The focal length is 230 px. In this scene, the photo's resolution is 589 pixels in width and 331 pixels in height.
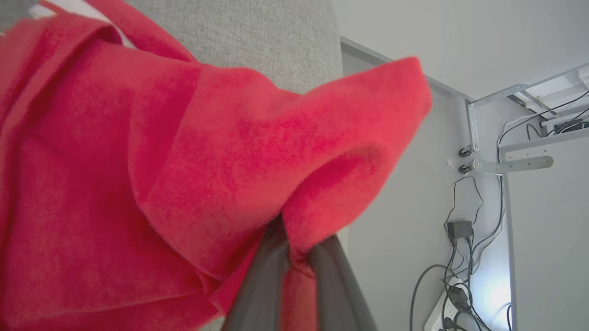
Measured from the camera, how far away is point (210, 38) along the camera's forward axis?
0.658 ft

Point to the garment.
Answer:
(184, 174)

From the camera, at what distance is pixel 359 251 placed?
1.937 ft

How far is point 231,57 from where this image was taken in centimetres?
20.6
